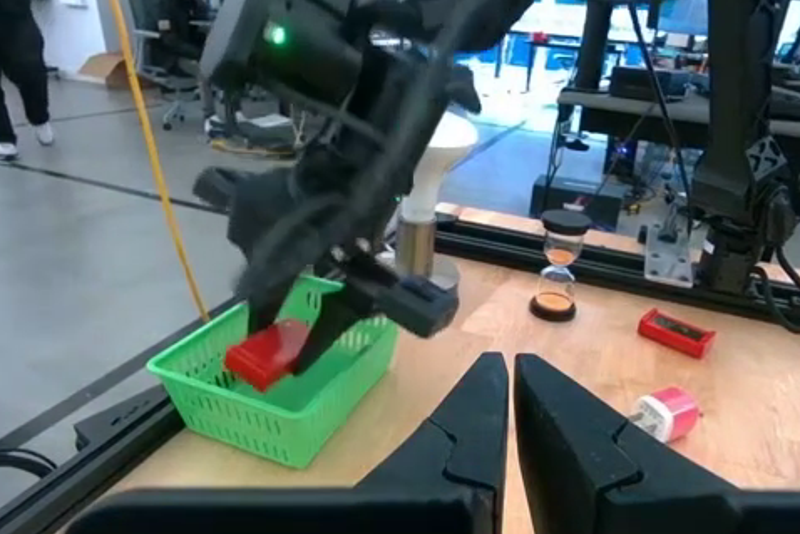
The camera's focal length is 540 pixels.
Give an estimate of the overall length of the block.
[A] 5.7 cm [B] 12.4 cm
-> A
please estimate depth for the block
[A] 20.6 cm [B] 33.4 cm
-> B
